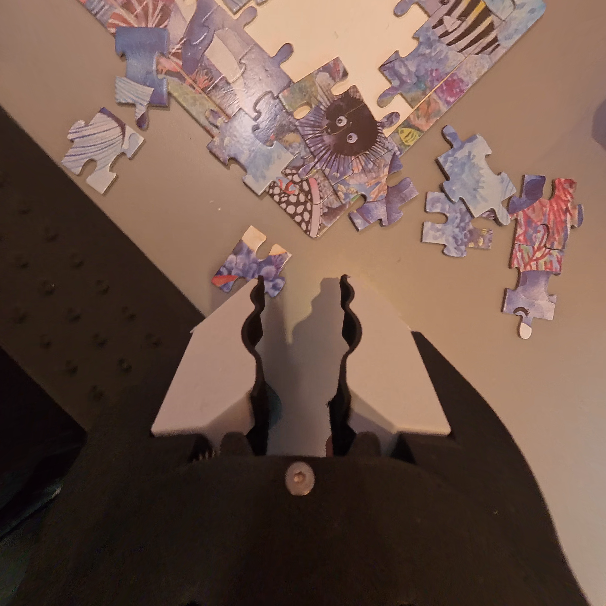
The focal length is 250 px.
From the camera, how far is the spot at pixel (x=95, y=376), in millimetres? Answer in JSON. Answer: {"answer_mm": 153}
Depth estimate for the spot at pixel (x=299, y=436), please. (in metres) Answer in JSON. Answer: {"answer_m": 0.174}
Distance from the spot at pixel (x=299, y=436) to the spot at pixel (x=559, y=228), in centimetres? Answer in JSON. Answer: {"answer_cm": 22.4}
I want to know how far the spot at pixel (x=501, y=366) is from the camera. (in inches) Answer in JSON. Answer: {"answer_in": 6.8}
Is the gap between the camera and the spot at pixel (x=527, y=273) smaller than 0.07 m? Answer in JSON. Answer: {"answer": false}
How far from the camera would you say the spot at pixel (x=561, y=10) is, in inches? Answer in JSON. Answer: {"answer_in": 6.6}
